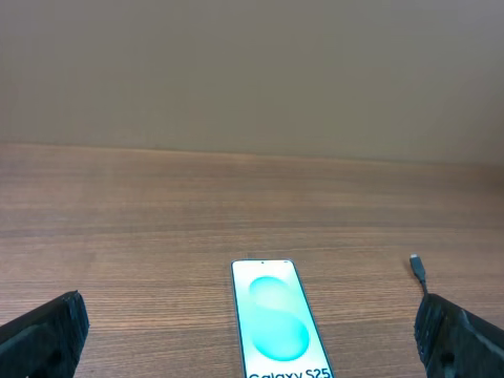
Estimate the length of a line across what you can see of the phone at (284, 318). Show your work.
Physical size ≈ 6.9 cm
Edge pixels: (239, 324), (312, 315)
Size in the image = √((312 - 239)² + (324 - 315)²) = 74 px
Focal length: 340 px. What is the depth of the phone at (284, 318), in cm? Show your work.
Distance = focal length × physical size / size in the image = 340 × 6.9 / 74 = 31.7 cm
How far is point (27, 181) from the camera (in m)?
0.46
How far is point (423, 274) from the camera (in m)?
0.39
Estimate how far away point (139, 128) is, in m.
0.58
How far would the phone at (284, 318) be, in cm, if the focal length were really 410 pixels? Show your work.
Distance = focal length × physical size / size in the image = 410 × 6.9 / 74 = 38.2 cm
